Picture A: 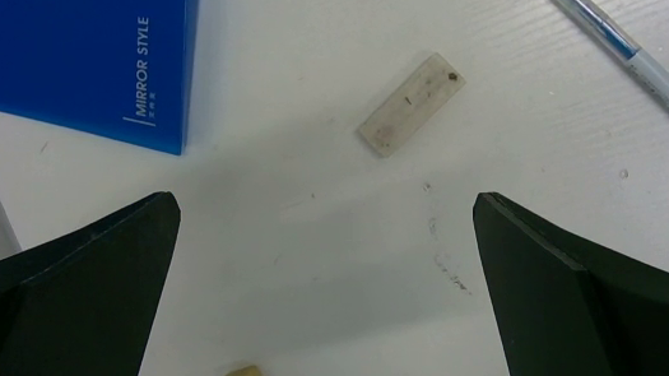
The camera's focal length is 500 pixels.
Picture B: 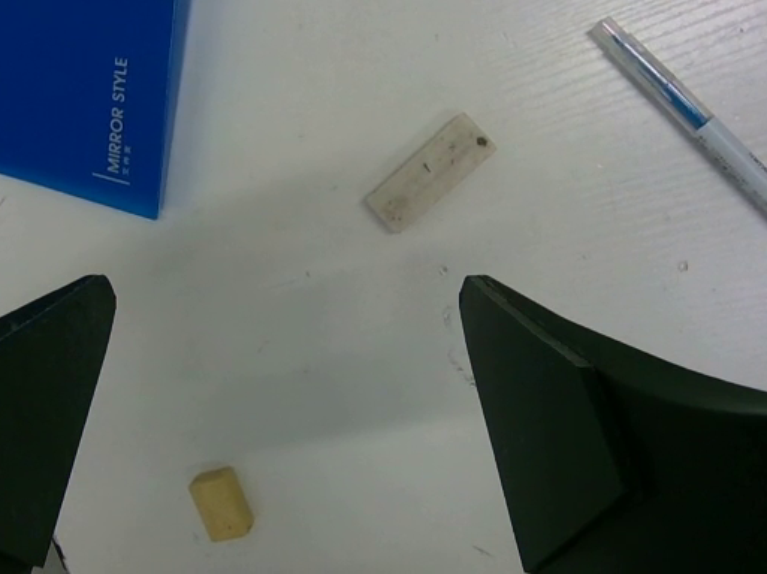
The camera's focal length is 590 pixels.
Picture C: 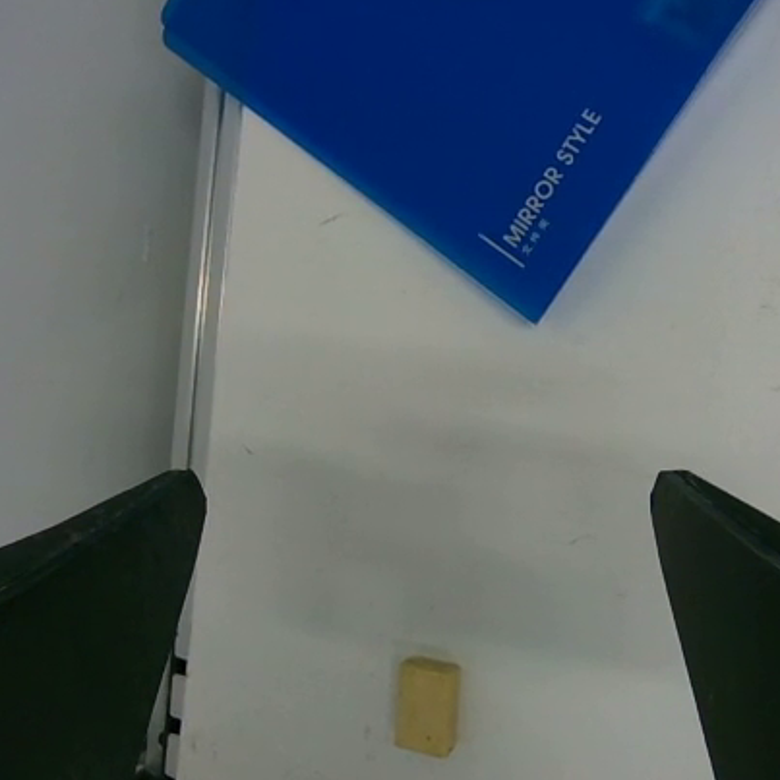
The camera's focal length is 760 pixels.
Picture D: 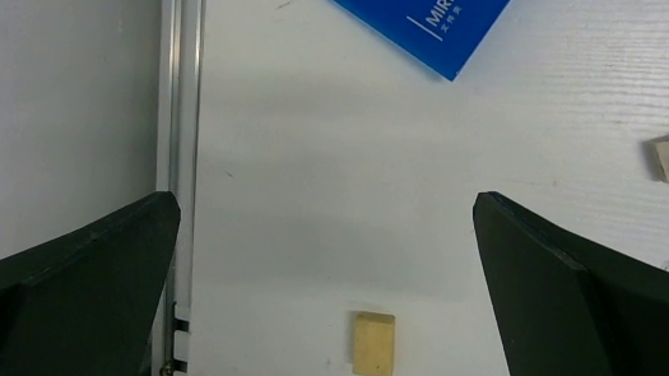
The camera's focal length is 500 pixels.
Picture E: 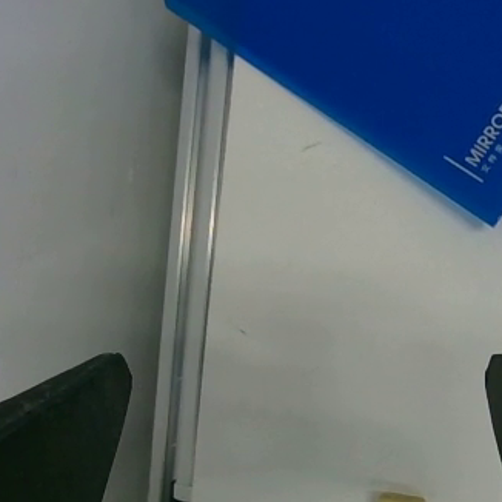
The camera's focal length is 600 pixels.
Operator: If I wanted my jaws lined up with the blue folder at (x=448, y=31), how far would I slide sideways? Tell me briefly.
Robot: Approximately 61 mm right.
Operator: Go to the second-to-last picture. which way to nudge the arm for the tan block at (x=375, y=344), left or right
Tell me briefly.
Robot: That's right.
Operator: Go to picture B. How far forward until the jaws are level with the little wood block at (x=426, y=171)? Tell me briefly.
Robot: Close to 85 mm.
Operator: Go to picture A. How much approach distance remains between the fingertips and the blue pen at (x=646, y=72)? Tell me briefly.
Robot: 83 mm along the approach axis.
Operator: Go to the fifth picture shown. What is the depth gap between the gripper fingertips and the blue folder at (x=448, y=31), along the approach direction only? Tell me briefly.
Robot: Looks like 188 mm.
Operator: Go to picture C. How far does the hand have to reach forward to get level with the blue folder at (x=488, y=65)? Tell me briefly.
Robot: Around 186 mm to go.
